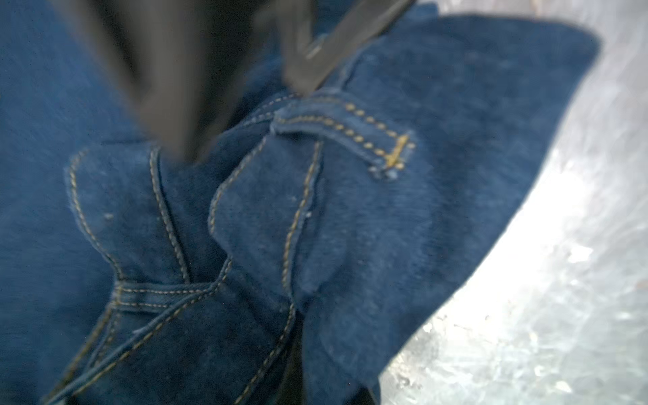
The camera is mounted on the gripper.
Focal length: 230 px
Operator: Judge whether pixel [470, 388] lies more than 0.19m away from the camera.
Robot: Nope
Operator: farther from camera: pixel [171, 188] or pixel [347, 346]? Answer in a sentence.
Robot: As for pixel [171, 188] and pixel [347, 346], the farther away is pixel [171, 188].
Operator: Would you say pixel [83, 139] lies more than 0.04m from where the camera is?
Robot: Yep
Operator: Let me know the depth of pixel [575, 228]. Answer in a sentence.
Robot: The estimated depth of pixel [575, 228] from the camera is 0.085m.
Operator: Give me the range from the camera to pixel [534, 257]. Answer in a sentence.
Robot: Pixel [534, 257] sits 0.089m from the camera.
Operator: camera to pixel [588, 227] distance pls
Answer in a sentence.
Robot: The z-distance from the camera to pixel [588, 227] is 0.084m.
